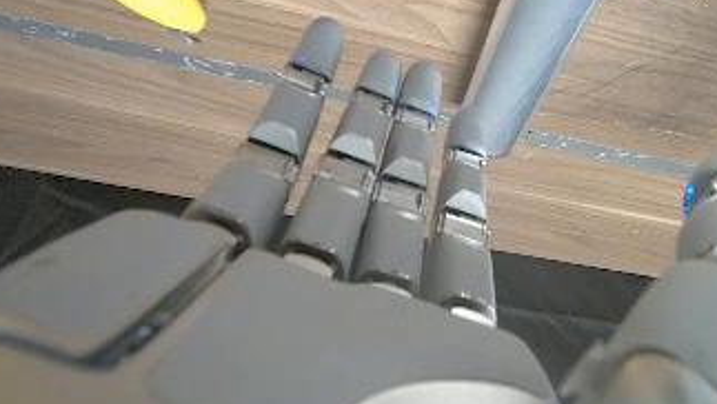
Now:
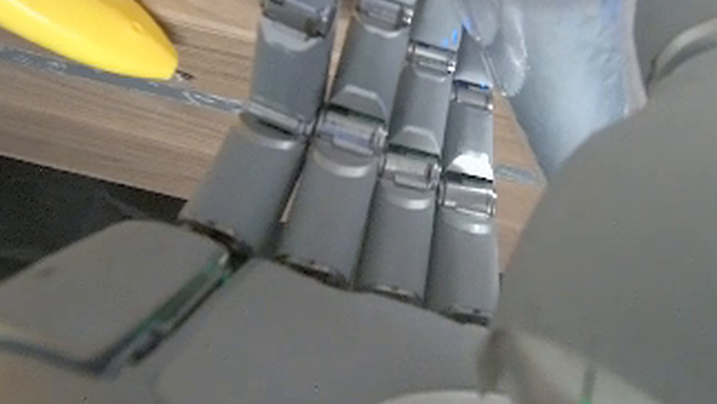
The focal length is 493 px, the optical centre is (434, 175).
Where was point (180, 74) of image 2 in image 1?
[192, 37]
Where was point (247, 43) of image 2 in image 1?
[260, 7]
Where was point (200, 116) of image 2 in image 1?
[192, 83]
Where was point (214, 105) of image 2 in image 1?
[209, 69]
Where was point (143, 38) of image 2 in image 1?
[187, 0]
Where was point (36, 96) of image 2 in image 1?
[23, 71]
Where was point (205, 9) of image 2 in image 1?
out of view
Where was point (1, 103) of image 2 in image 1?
out of view
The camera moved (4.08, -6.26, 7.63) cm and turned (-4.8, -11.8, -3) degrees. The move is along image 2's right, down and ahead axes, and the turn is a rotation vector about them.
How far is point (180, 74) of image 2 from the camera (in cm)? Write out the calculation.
Same point in image 1: (192, 37)
Lens distortion: small, but non-square pixels can throw off triangulation
Depth by eye ≈ 23.0 cm
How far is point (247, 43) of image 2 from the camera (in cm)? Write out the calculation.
Same point in image 1: (260, 7)
Lens distortion: small, but non-square pixels can throw off triangulation
Depth by eye ≈ 19.5 cm
